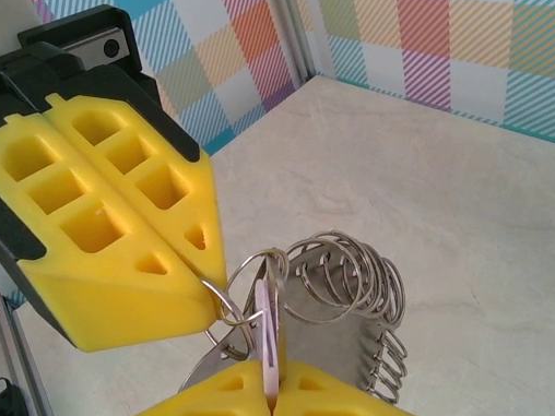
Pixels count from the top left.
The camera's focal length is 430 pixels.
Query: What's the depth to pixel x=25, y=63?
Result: 11.7 cm
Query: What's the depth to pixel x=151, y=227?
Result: 9.6 cm
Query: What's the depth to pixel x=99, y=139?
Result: 11.2 cm
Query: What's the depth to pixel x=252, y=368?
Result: 8.5 cm
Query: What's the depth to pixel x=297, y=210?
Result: 63.5 cm
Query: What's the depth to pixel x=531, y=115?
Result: 59.8 cm
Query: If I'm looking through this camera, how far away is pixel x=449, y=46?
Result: 63.0 cm
